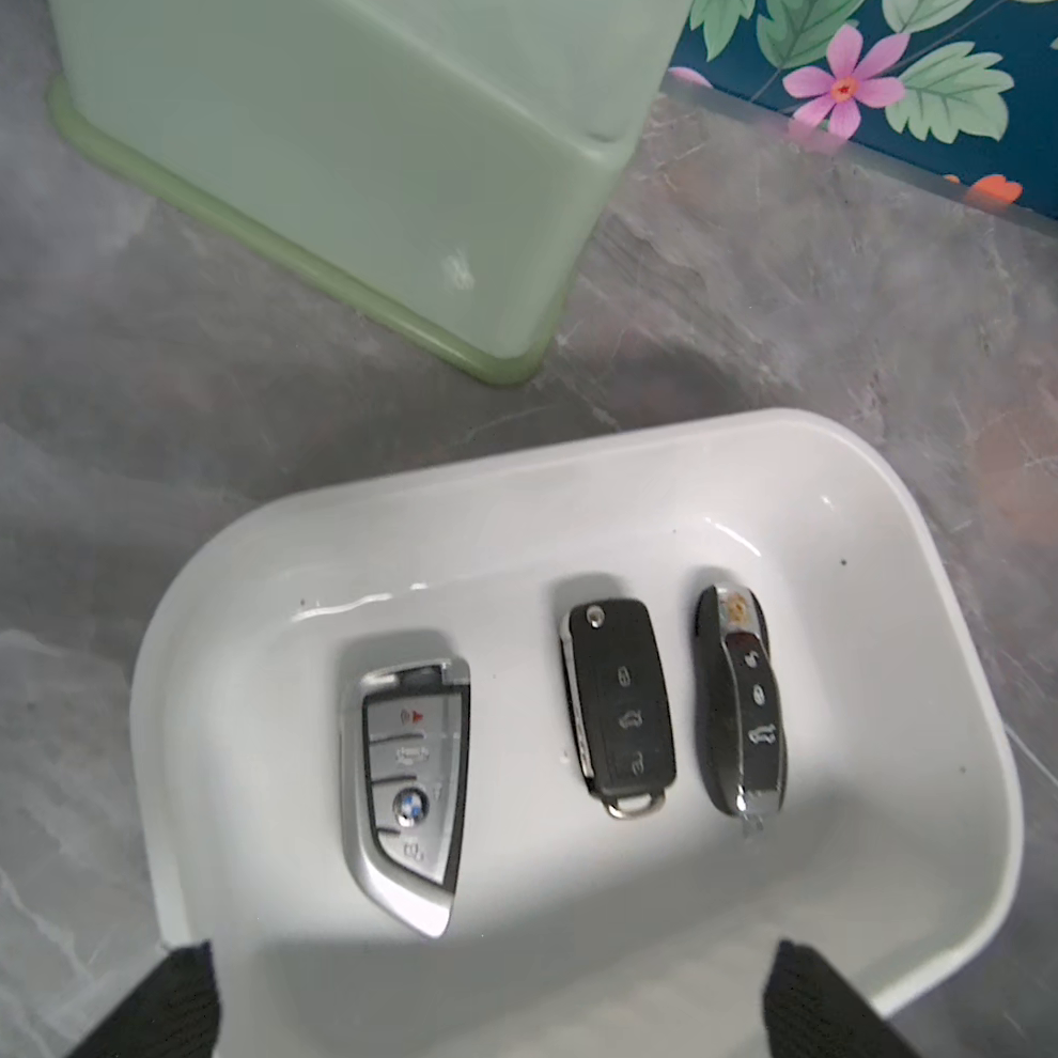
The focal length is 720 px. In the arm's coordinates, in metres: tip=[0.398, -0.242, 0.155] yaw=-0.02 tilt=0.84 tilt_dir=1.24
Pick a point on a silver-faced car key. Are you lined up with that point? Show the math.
Silver-faced car key: pixel (407, 790)
Going straight down, the gripper lands at: (367, 898)
Gap right in the picture ≈ 0.009 m
Gap up in the picture ≈ 0.028 m
Picture right, in the arm's axes = (cos(yaw), sin(yaw)) = (cos(-0.02), sin(-0.02)) = (1.000, -0.020)
Picture up, in the arm's axes = (-sin(yaw), cos(yaw)) = (0.020, 1.000)
Move = gap right × picture right + gap up × picture up = 0.009 × (1.000, -0.020) + 0.028 × (0.020, 1.000) = (0.010, 0.028) m
Goal = tip + move = (0.398, -0.242) + (0.010, 0.028) = (0.408, -0.214) m
Distance to move = √(0.010² + 0.028²) = 0.030 m
Lined up (within 0.02 m)? 0.030 ≥ 0.02, so no
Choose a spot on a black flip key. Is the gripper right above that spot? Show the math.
Black flip key: pixel (621, 703)
Going straight down, the gripper lands at: (367, 898)
Gap right in the picture ≈ 0.079 m
Gap up in the picture ≈ 0.056 m
Picture right, in the arm's axes = (cos(yaw), sin(yaw)) = (cos(-0.02), sin(-0.02)) = (1.000, -0.020)
Picture up, in the arm's axes = (-sin(yaw), cos(yaw)) = (0.020, 1.000)
Move = gap right × picture right + gap up × picture up = 0.079 × (1.000, -0.020) + 0.056 × (0.020, 1.000) = (0.080, 0.054) m
Goal = tip + move = (0.398, -0.242) + (0.080, 0.054) = (0.478, -0.188) m
Distance to move = √(0.080² + 0.054²) = 0.097 m
Lined up (within 0.02 m)? 0.097 ≥ 0.02, so no
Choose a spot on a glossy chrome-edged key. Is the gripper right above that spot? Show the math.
Glossy chrome-edged key: pixel (742, 697)
Going straight down, the gripper lands at: (367, 898)
Gap right in the picture ≈ 0.124 m
Gap up in the picture ≈ 0.058 m
Picture right, in the arm's axes = (cos(yaw), sin(yaw)) = (cos(-0.02), sin(-0.02)) = (1.000, -0.020)
Picture up, in the arm's axes = (-sin(yaw), cos(yaw)) = (0.020, 1.000)
Move = gap right × picture right + gap up × picture up = 0.124 × (1.000, -0.020) + 0.058 × (0.020, 1.000) = (0.125, 0.056) m
Goal = tip + move = (0.398, -0.242) + (0.125, 0.056) = (0.523, -0.186) m
Distance to move = √(0.125² + 0.056²) = 0.137 m
Lined up (within 0.02 m)? 0.137 ≥ 0.02, so no
